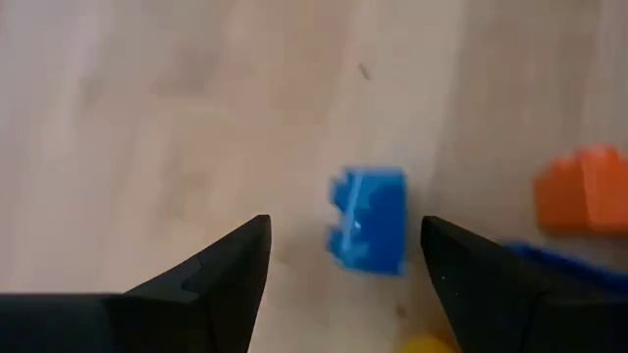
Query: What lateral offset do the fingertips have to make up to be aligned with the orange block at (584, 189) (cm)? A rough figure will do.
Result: Roughly 7 centimeters to the right for the orange block at (584, 189).
